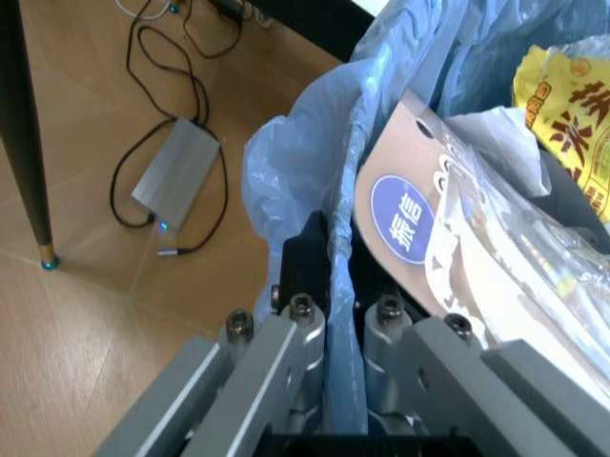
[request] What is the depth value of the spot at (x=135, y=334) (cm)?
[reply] 76 cm
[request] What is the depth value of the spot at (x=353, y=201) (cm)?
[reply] 11 cm
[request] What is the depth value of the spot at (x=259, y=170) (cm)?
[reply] 15 cm
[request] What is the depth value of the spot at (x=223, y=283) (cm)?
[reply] 88 cm
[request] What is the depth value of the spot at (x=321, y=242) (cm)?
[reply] 11 cm
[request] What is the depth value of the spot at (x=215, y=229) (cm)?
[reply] 92 cm
